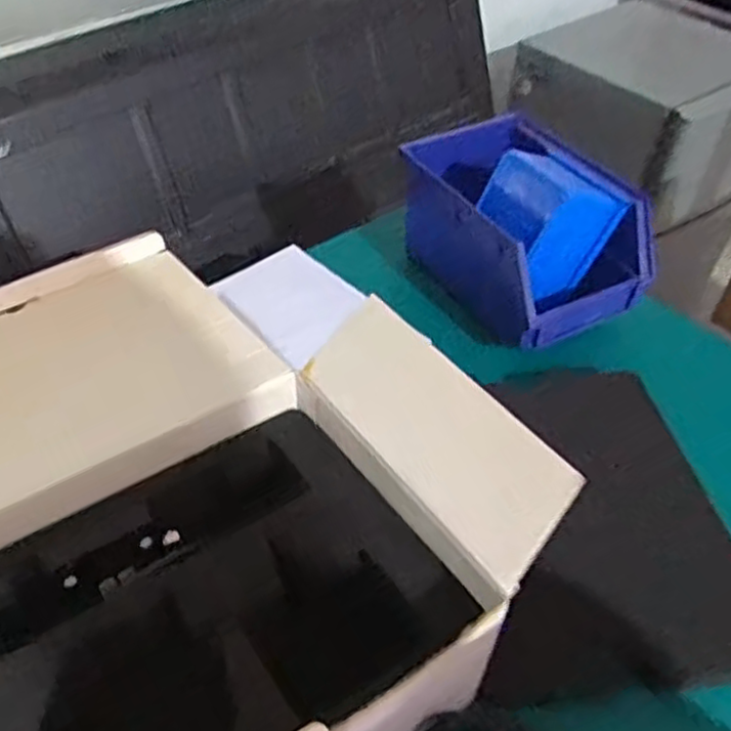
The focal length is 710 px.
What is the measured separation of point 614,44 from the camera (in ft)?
4.35

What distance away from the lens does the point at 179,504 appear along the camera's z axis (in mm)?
427

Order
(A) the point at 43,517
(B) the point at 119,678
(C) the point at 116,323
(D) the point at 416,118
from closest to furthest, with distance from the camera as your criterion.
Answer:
(B) the point at 119,678 → (A) the point at 43,517 → (C) the point at 116,323 → (D) the point at 416,118

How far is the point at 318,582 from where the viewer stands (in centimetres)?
40.0

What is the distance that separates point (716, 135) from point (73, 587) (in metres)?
1.09

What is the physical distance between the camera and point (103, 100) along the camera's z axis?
89.2cm

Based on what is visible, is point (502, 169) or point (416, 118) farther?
point (416, 118)

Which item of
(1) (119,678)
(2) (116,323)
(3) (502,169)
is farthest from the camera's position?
(3) (502,169)

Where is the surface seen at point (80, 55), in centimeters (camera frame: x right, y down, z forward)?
(-34.1, -36.3, 86.4)

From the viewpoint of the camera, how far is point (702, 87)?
3.938 ft

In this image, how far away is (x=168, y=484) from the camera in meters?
0.43

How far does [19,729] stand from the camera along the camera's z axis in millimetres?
325

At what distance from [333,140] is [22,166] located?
1.437 feet

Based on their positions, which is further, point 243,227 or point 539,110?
point 539,110

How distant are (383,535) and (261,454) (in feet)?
0.32

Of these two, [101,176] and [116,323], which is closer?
[116,323]

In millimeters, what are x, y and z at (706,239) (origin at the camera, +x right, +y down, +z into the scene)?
(575, -208, 1299)

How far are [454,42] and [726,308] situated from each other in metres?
0.62

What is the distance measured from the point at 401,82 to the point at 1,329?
78.6 cm

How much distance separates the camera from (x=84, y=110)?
2.890ft

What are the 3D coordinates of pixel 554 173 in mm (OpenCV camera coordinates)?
(163, -165, 667)

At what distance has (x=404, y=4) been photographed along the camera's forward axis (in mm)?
1105

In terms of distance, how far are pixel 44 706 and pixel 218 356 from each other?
0.25 m
